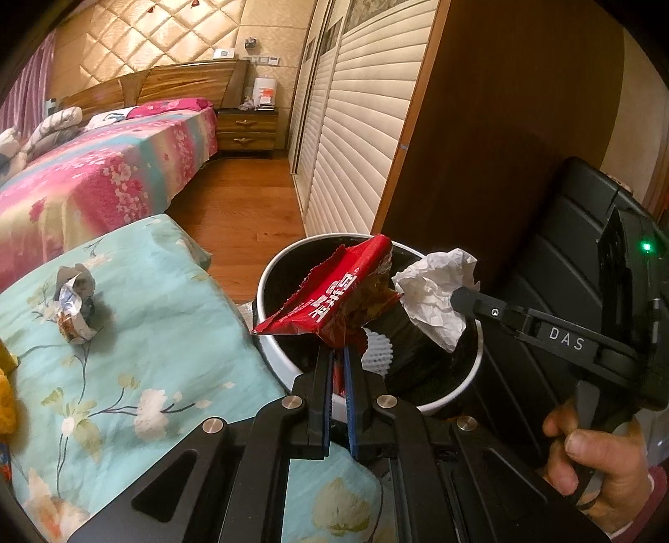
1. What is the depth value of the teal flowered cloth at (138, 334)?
163 millimeters
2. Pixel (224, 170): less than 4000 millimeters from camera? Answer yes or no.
Yes
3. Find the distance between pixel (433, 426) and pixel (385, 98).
519 millimeters
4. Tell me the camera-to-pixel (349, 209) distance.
607 millimeters
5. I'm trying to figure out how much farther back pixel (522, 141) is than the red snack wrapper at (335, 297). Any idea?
167 millimeters
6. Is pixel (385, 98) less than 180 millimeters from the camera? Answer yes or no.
No
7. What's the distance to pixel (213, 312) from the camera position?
194 millimeters
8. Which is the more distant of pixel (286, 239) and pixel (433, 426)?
Pixel (286, 239)
